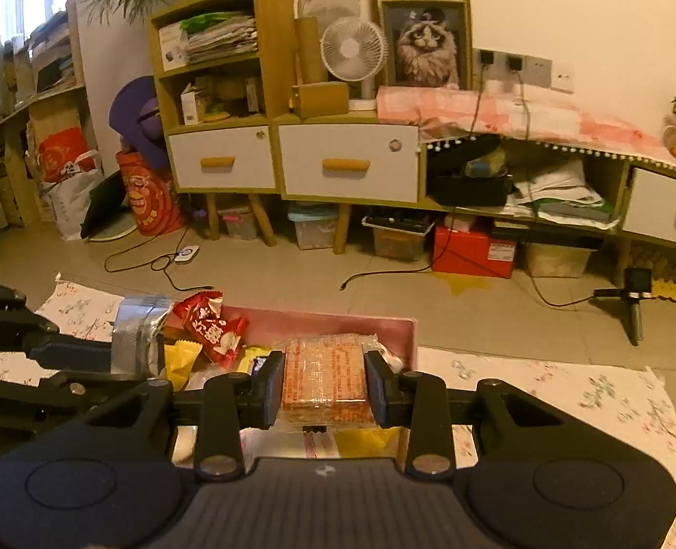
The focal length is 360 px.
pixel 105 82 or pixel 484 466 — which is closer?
pixel 484 466

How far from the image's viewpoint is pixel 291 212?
104.3 cm

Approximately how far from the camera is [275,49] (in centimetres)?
81.4

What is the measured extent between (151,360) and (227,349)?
0.448 feet

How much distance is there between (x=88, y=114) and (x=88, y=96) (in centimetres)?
10.0

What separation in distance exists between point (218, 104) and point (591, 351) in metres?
1.241

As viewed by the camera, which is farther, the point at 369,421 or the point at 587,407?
the point at 587,407

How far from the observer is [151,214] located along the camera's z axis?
4.043 feet

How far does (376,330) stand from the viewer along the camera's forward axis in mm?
284

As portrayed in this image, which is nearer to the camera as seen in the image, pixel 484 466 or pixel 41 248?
pixel 484 466

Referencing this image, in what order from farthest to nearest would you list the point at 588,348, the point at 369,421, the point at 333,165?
the point at 333,165 → the point at 588,348 → the point at 369,421

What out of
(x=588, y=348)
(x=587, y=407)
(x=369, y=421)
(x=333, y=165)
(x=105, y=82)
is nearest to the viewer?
(x=369, y=421)

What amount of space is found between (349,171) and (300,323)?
67.1 cm

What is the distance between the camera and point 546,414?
0.070 metres

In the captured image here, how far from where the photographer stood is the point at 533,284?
889 millimetres

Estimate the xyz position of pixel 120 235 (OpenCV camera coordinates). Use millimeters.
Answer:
(-901, -164, 1300)

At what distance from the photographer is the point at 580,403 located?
9.42 inches

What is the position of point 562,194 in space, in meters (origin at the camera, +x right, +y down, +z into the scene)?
(0.559, -0.198, 0.756)

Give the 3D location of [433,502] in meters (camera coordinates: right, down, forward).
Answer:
(0.015, 0.035, 0.047)

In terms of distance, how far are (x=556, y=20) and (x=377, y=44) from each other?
22.21 inches

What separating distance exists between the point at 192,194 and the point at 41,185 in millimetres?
847

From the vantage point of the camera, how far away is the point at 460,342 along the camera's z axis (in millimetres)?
763

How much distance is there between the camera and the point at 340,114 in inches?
33.61
